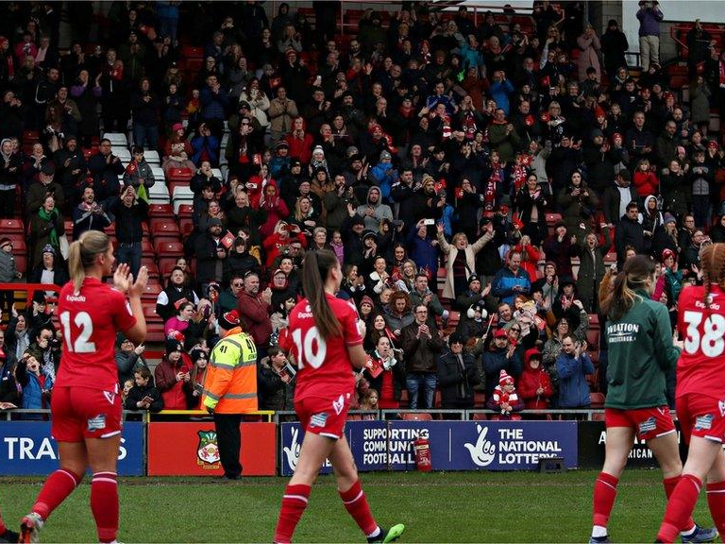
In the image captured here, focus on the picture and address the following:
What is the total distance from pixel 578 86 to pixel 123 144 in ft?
31.1

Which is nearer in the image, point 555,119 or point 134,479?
point 134,479

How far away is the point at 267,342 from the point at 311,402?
32.5 feet

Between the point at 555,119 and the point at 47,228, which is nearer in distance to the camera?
the point at 47,228

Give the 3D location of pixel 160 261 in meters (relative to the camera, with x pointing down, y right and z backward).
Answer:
(-0.19, -3.44, -23.15)

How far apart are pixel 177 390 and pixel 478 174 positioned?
874cm

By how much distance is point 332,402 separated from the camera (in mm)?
9724

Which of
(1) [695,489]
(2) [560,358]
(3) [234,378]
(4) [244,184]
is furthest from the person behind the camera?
(4) [244,184]

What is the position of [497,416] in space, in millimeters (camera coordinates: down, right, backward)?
(2098, 1960, -19762)

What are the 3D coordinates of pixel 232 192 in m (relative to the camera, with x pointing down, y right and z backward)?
(-1.35, -2.19, -22.93)

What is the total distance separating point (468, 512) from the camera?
1389cm

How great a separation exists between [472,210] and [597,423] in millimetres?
5707

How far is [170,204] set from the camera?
969 inches

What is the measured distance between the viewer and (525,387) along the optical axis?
20258 mm

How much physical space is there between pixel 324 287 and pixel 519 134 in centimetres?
1764

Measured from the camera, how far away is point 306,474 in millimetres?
9665

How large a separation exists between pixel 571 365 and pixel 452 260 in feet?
12.9

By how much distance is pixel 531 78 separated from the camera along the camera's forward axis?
93.5ft

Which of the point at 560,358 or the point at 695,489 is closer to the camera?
the point at 695,489

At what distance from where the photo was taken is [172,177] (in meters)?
24.6

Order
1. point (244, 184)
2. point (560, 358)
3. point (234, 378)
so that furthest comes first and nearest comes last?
point (244, 184) > point (560, 358) > point (234, 378)

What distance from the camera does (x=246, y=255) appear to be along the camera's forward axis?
21506mm

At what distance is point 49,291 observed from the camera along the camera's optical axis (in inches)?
811
